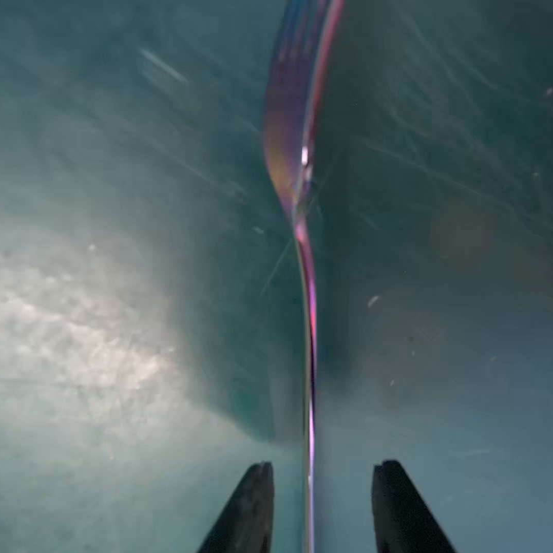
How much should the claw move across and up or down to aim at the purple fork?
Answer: 8 millimetres to the left, then 98 millimetres up.
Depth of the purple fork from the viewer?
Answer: 69 millimetres.
